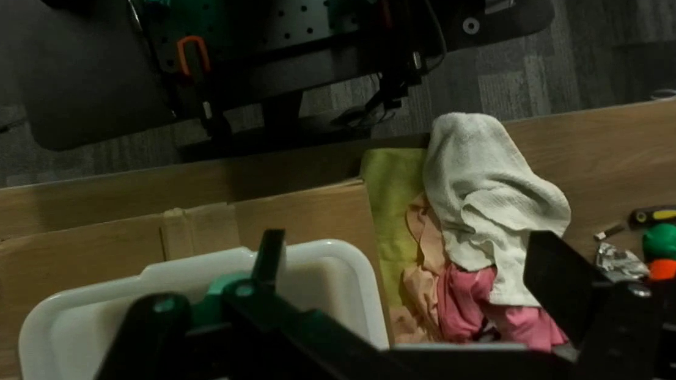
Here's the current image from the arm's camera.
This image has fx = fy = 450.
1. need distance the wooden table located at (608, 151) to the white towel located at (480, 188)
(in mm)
280
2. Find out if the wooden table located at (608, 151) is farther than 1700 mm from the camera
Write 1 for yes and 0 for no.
0
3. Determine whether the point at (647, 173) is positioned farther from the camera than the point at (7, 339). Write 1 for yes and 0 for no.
1
